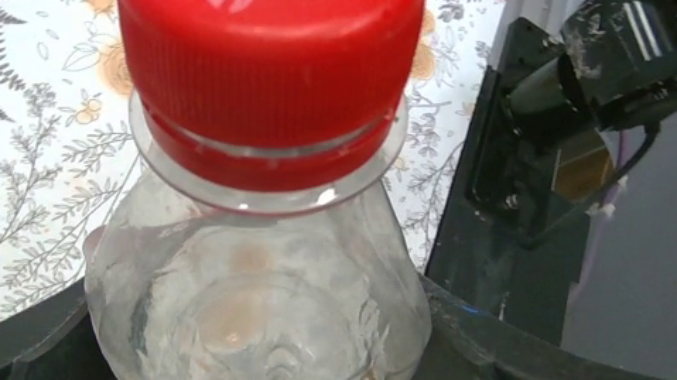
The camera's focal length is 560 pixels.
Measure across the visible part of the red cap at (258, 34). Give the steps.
Physical size ≈ 2.7 cm
Endpoints: (123, 34), (417, 34)
Size in the image = 417 - 123 = 294 px
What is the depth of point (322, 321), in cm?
7.7
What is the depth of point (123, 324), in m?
0.090
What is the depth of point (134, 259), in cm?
8.5
